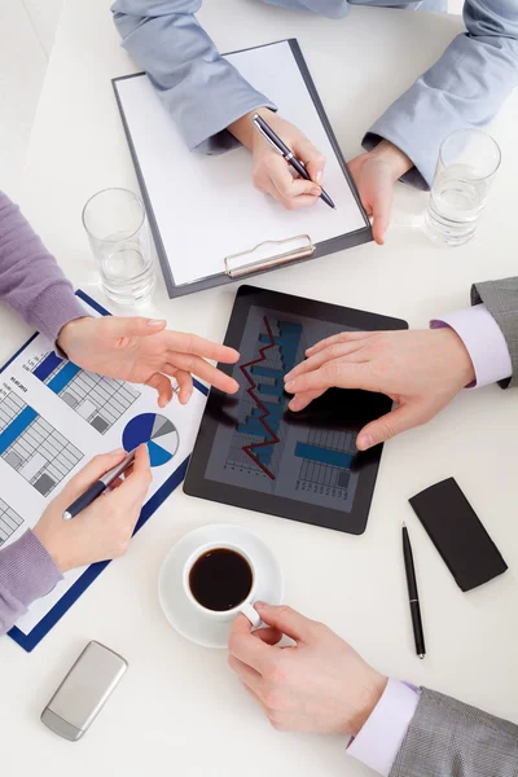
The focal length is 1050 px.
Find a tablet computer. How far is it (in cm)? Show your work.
Pixel: (280, 435)
Endpoints: (282, 295), (293, 518)
Size in pixels = √((293 − 282)² + (518 − 295)²) = 223 px
Actual size ≈ 24.0 cm
Distance = focal length × actual size ÷ size in pixels = 1050 × 24.0 ÷ 223 = 113.0 cm
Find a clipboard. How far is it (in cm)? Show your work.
Pixel: (255, 249)
Endpoints: (115, 99), (333, 251)
Size in pixels = √((333 − 115)² + (251 − 99)²) = 266 px
Actual size ≈ 30.3 cm
Distance = focal length × actual size ÷ size in pixels = 1050 × 30.3 ÷ 266 = 119.6 cm
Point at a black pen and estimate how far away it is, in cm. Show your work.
Pixel: (413, 595)
Endpoints: (403, 523), (421, 657)
Size in pixels = √((421 − 403)² + (657 − 523)²) = 135 px
Actual size ≈ 13.5 cm
Distance = focal length × actual size ÷ size in pixels = 1050 × 13.5 ÷ 135 = 105.0 cm
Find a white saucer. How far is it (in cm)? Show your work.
Pixel: (181, 601)
Endpoints: (167, 619), (262, 541)
Size in pixels = √((262 − 167)² + (619 − 541)²) = 123 px
Actual size ≈ 12.3 cm
Distance = focal length × actual size ÷ size in pixels = 1050 × 12.3 ÷ 123 = 105.0 cm
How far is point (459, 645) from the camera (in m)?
1.05
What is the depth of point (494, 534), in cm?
109.2
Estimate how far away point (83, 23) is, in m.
1.36
